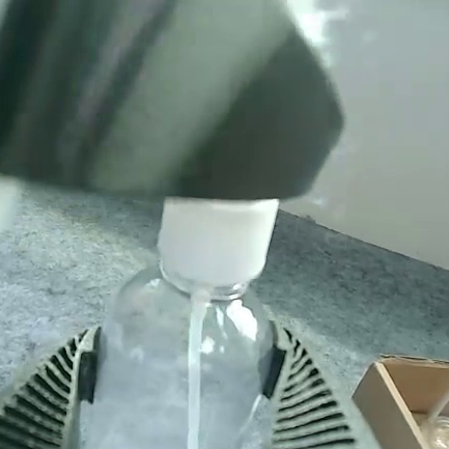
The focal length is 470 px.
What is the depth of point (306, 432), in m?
0.09
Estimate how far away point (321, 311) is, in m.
0.35
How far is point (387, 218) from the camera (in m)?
0.44
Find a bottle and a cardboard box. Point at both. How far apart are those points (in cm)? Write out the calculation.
Bottle: pixel (187, 344), depth ≈ 10.4 cm
Cardboard box: pixel (415, 386), depth ≈ 27.1 cm
Offset in the image plane ≈ 14.8 cm
Depth offset = 27.1 - 10.4 = 16.7 cm
Straight-line distance = sqrt(offset in the image plane^2 + depth offset^2) = sqrt(14.8^2 + 16.7^2) = 22.3 cm
